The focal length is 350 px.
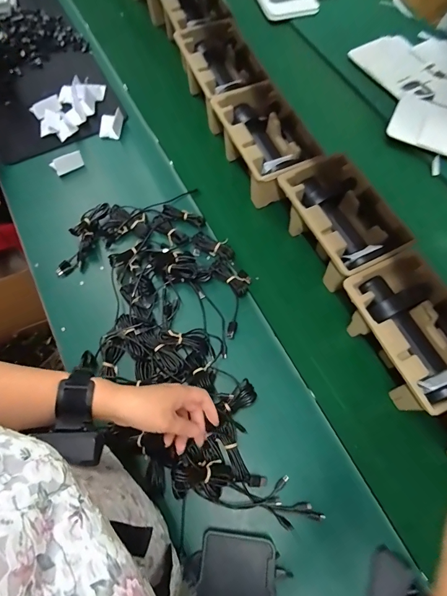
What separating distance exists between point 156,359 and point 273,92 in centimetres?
58.3

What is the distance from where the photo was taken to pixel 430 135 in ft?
2.586

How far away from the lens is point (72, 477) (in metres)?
0.244

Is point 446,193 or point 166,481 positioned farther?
point 446,193

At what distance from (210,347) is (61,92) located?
0.712 m

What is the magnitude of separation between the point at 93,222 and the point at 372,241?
0.525m

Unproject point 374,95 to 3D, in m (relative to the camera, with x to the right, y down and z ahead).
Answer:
(0.367, -0.490, 0.851)

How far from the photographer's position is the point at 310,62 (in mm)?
946

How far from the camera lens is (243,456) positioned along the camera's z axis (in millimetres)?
548

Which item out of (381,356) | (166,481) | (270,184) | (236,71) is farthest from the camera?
(236,71)

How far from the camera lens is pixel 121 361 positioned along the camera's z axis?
0.605 metres

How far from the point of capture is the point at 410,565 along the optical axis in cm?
30.0

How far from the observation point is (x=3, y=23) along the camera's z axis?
36.50 inches

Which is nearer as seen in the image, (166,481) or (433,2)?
(166,481)

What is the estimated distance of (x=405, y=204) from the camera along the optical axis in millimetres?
783

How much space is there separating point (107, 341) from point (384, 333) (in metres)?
0.440

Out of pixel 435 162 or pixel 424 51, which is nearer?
pixel 435 162

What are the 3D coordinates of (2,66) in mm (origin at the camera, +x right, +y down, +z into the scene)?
(-550, -576, 874)

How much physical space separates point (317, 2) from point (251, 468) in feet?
4.043

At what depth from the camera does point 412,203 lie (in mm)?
777

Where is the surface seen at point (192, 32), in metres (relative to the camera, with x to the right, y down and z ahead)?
(-0.072, -0.614, 0.812)

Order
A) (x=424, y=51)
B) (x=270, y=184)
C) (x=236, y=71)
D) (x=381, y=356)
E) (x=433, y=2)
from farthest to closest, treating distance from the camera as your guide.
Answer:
(x=433, y=2)
(x=424, y=51)
(x=236, y=71)
(x=270, y=184)
(x=381, y=356)

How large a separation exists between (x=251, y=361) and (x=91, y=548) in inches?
16.27
